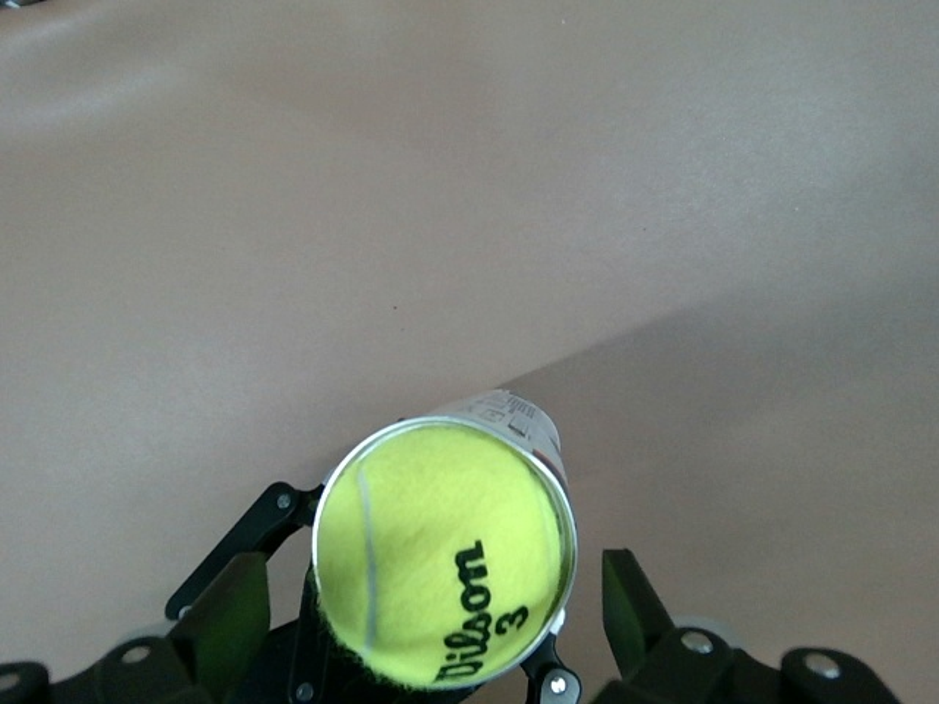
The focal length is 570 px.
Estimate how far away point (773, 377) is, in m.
0.344
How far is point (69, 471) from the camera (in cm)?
39.5
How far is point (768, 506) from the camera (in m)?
0.350
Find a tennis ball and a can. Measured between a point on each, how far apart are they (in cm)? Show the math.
Tennis ball: at (437, 543), depth ≈ 14.6 cm
Can: at (533, 446), depth ≈ 16.6 cm
Offset across the image ≈ 3.4 cm
Depth offset = 16.6 - 14.6 = 2.0 cm
Distance = √(offset across the image² + depth offset²) = √(3.4² + 2.0²) = 3.9 cm
